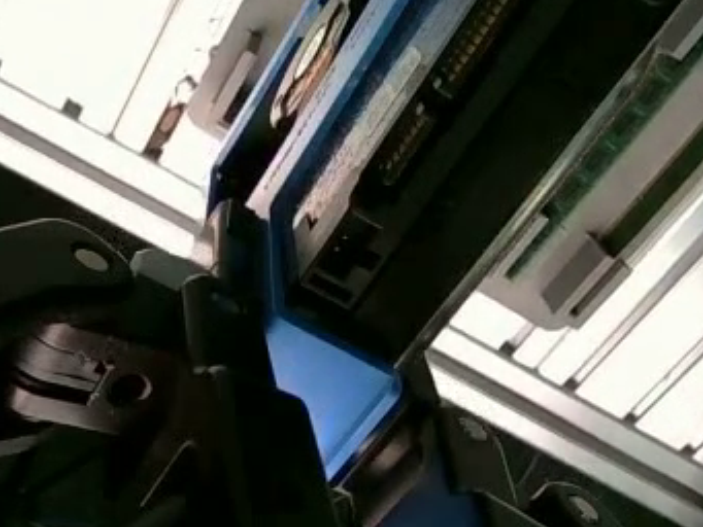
distance the surface at <450, 499> to the surface at <640, 13> (meters): 0.07
farther target (the surface at <62, 15>, the surface at <671, 480>): surface at <671, 480>
the surface at <565, 318> depth estimate (meters): 0.38
estimated depth of the surface at <640, 13> (meters): 0.12
camera depth of the surface at <149, 21> (meters): 0.35
the surface at <450, 499> depth estimate (meters): 0.11
depth to the surface at <163, 466> (meters): 0.10
